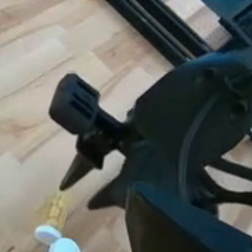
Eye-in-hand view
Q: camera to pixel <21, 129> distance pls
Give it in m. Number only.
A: 0.510
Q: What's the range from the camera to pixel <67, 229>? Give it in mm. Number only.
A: 476
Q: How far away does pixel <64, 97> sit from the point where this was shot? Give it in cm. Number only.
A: 36.1
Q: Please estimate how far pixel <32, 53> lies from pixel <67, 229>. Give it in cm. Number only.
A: 23.7
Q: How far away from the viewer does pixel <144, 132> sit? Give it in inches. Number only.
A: 11.7
